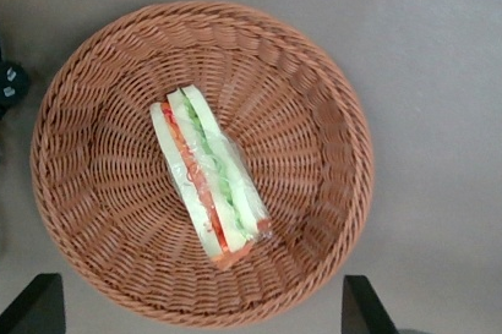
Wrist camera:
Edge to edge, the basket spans 11 inches.
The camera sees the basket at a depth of 18 inches.
